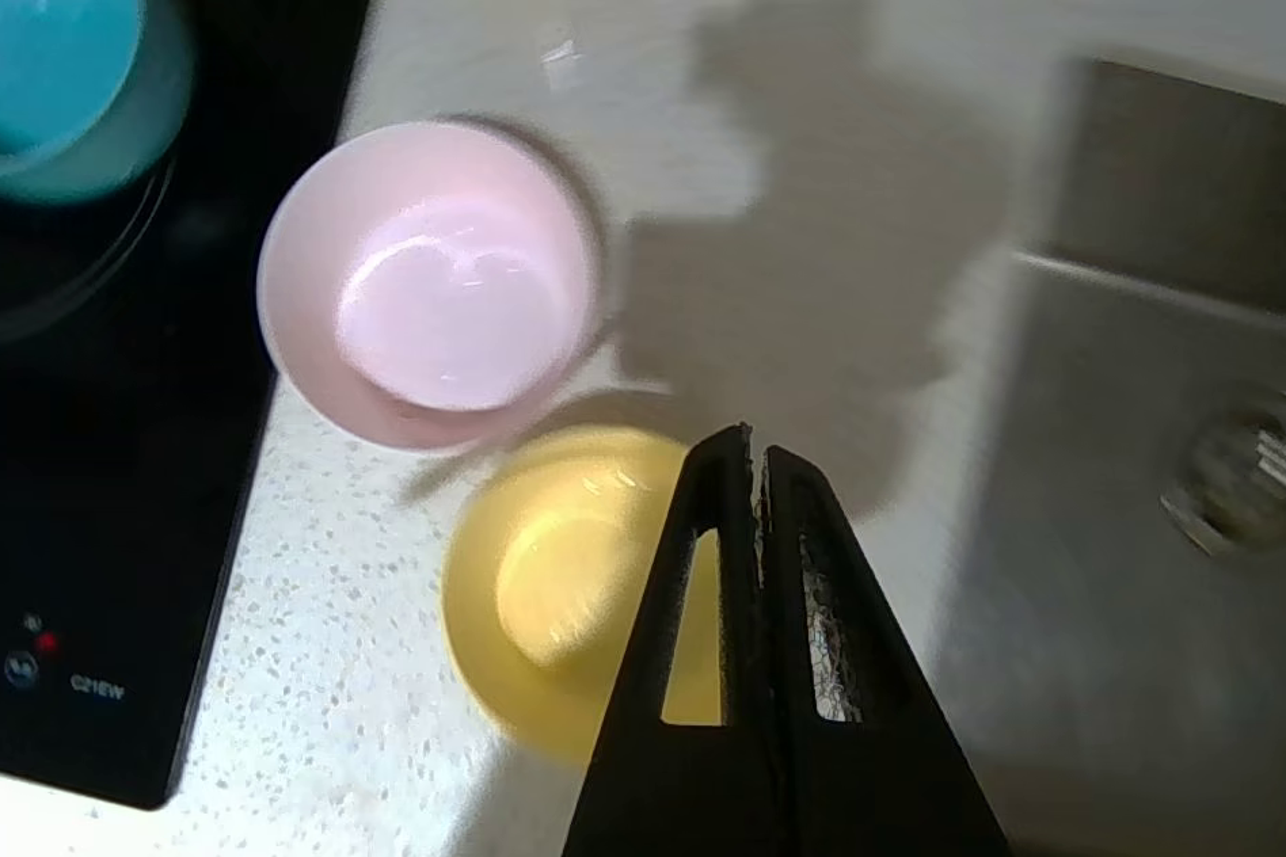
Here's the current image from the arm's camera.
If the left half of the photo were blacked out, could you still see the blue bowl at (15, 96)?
No

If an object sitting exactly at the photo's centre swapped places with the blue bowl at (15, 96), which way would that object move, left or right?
Left

